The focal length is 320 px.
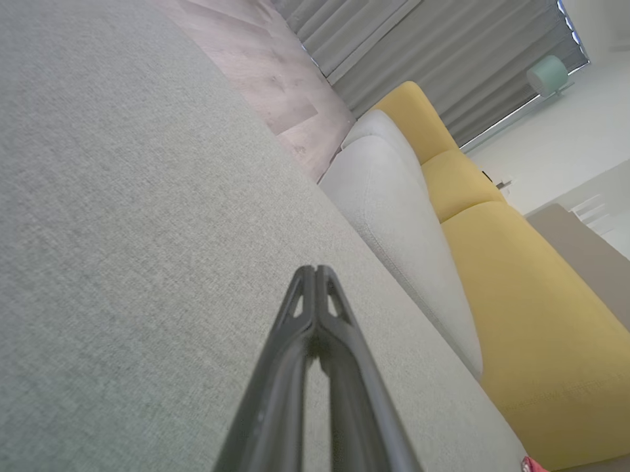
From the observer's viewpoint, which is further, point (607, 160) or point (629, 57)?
point (629, 57)

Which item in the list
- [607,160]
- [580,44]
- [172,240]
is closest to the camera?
[172,240]

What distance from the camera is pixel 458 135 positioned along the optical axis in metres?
3.427

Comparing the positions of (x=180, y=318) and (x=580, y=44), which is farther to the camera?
(x=580, y=44)

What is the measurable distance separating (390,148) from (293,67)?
1.352m

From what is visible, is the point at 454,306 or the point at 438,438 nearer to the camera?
the point at 438,438

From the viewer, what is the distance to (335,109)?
113.36 inches

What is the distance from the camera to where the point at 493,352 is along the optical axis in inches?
33.87

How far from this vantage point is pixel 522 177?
213.6 centimetres

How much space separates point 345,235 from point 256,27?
7.618 feet

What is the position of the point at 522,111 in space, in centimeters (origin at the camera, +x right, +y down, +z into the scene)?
(200.7, -120.5, 310.6)

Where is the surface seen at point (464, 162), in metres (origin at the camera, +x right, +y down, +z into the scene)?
(1.016, -0.504, 2.202)

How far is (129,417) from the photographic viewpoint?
0.399 ft

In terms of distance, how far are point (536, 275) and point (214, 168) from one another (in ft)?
3.607

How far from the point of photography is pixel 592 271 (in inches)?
48.59

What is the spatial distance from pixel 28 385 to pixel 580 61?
13.847 feet

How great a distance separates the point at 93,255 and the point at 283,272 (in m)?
0.125

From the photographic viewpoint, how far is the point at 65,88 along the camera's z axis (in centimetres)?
18.1

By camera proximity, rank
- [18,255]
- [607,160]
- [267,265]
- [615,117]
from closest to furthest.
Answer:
[18,255] < [267,265] < [607,160] < [615,117]

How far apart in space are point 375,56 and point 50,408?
373.7 cm

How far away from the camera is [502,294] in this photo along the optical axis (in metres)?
1.017

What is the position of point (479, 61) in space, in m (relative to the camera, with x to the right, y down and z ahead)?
(1.587, -1.692, 3.121)

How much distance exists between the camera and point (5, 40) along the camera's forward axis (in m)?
0.169
